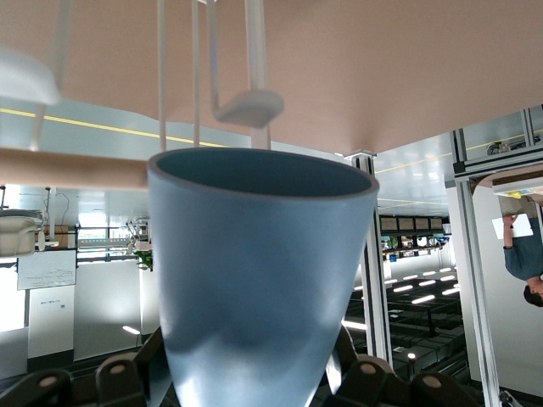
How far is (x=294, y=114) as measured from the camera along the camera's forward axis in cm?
51.6

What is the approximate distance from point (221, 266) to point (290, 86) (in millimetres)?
374

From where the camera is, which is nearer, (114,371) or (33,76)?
(33,76)

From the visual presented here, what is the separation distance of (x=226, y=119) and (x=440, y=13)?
0.932 ft

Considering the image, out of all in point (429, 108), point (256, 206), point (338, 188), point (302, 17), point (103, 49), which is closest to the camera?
point (256, 206)

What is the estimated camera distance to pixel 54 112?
1.71m

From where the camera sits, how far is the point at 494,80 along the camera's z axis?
1.464 feet

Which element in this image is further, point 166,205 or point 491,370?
point 491,370

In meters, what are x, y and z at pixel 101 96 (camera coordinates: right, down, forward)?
(-0.216, -0.139, 0.407)

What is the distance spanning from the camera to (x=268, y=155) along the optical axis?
0.451ft

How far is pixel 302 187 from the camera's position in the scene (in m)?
0.14

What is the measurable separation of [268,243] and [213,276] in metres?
0.02

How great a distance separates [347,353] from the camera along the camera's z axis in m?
0.12

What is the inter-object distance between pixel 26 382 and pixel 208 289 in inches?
2.53

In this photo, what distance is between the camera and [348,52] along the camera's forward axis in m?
0.35

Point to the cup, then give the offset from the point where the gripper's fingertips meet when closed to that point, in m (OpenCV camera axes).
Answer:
(259,280), offset (0.006, -0.042, -0.075)

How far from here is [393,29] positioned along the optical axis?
1.047 ft

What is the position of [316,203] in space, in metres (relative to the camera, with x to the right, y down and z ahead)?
(0.010, -0.001, 0.083)
